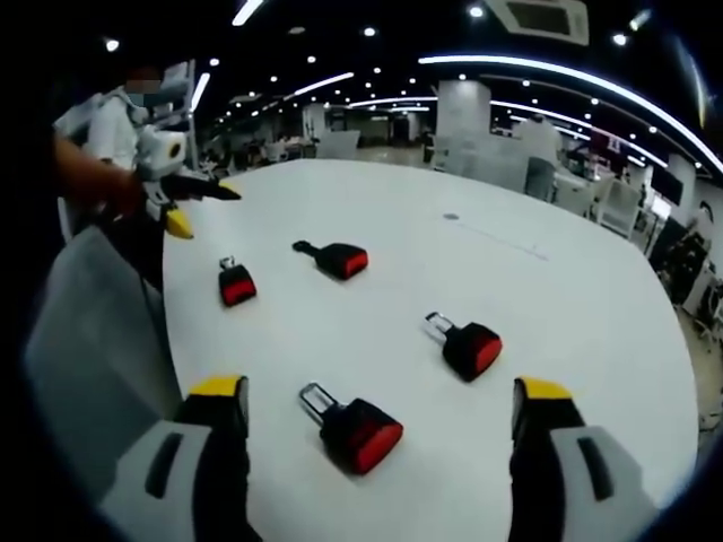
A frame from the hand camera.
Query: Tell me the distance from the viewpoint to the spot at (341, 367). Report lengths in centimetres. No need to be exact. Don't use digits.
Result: twenty-two centimetres
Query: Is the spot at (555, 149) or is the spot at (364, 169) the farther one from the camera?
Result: the spot at (555, 149)
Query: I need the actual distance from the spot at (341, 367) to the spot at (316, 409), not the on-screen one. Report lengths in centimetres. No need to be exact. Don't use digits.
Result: five centimetres
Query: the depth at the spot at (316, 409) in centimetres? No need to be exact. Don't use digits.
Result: eighteen centimetres
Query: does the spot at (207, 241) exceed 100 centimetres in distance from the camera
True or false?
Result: false
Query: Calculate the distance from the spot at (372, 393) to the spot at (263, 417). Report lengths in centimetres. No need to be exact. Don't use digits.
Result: ten centimetres
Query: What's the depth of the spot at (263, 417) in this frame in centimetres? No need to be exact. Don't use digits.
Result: seventeen centimetres
